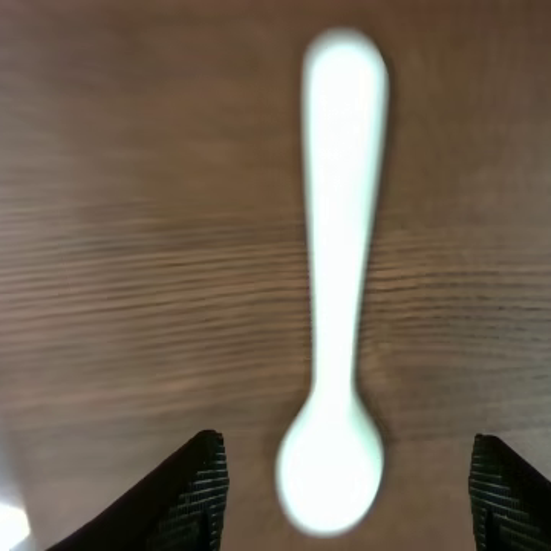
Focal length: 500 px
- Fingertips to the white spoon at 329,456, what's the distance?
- Roughly 0.077 m.
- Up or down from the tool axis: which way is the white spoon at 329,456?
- Down.
